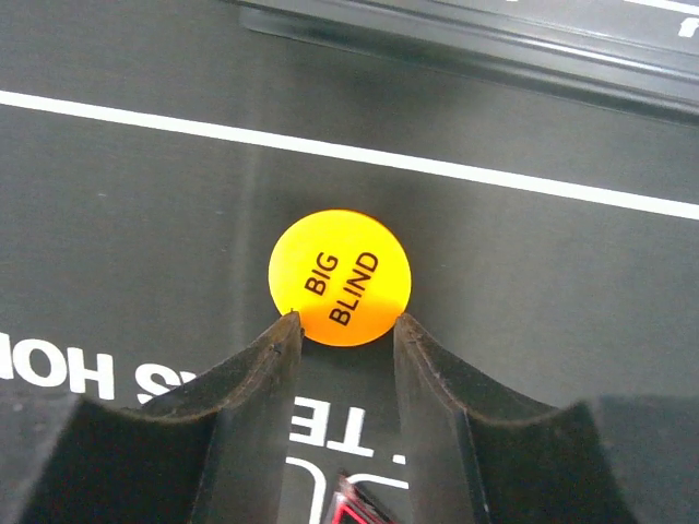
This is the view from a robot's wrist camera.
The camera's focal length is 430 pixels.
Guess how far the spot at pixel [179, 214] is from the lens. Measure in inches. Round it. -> 6
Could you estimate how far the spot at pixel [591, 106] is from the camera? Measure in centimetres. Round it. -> 12
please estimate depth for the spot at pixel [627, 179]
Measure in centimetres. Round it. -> 13
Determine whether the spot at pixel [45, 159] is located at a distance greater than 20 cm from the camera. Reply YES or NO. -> NO
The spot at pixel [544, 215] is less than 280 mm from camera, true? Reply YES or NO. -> YES
